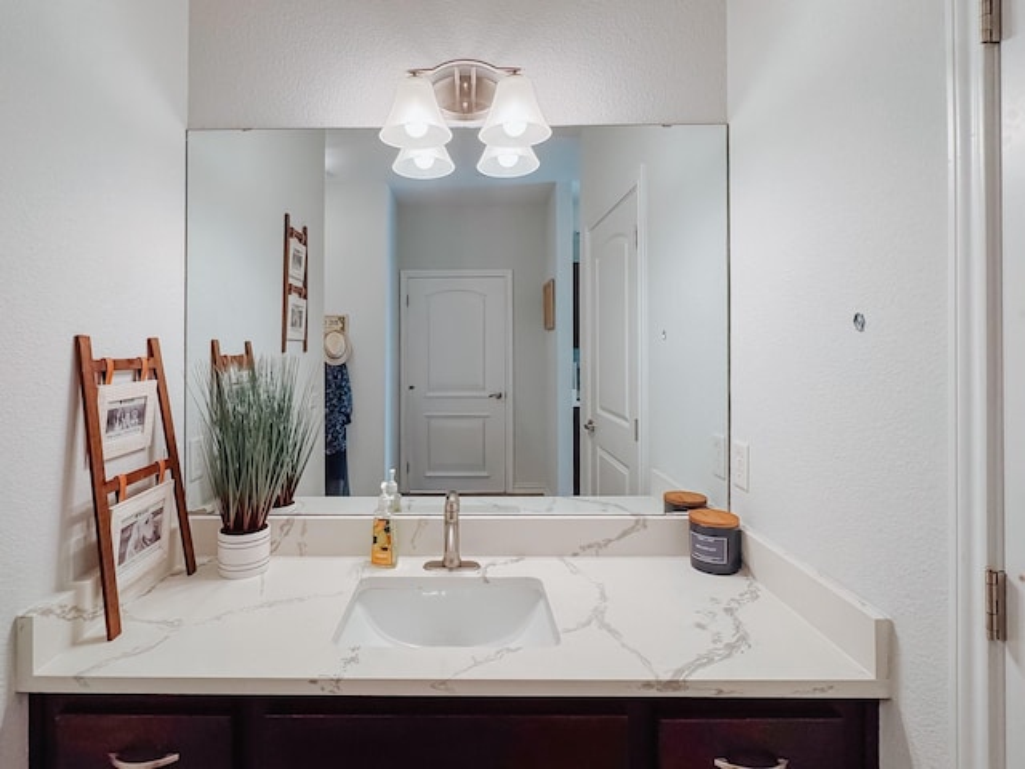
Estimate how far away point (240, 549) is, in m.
1.225
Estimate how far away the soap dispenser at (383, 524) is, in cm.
131.2
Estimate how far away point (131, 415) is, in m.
1.101
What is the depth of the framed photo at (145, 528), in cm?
110.8
